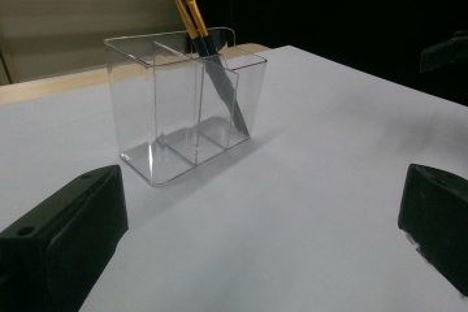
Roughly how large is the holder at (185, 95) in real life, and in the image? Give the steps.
Actual size ≈ 13.1 cm
Opposite edges: (113, 114), (257, 97)
Size in pixels = √((257 - 113)² + (114 - 97)²) = 145 px
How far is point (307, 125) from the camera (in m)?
0.35
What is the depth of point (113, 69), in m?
0.20
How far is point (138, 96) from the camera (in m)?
0.19
